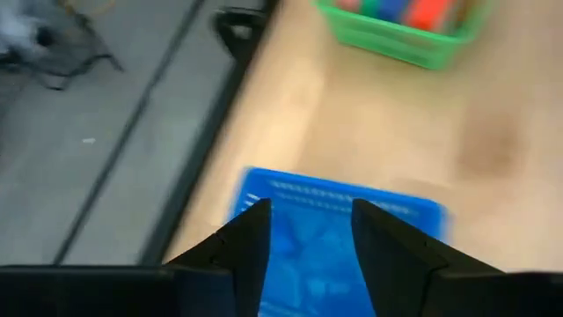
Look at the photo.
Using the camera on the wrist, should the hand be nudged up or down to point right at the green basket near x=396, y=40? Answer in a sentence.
Head up to aim at the green basket near x=396, y=40.
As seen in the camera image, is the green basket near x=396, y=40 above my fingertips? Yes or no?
Yes.
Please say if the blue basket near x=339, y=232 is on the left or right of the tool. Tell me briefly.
Right, judging by the image.
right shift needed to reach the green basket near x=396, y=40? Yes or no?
yes
